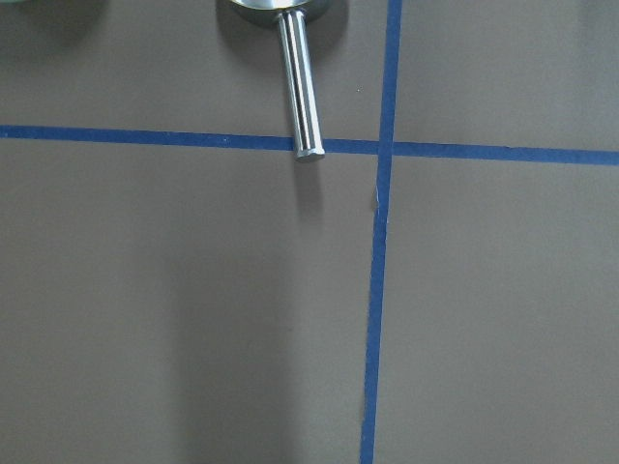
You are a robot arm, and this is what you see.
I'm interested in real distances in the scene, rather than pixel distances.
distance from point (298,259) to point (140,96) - 0.169 m
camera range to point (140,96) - 0.333 m
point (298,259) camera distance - 0.330 m
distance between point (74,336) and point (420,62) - 0.329 m
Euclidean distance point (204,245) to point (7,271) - 0.155 m
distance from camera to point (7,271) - 0.342 m
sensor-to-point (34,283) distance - 0.341 m
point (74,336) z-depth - 0.341 m
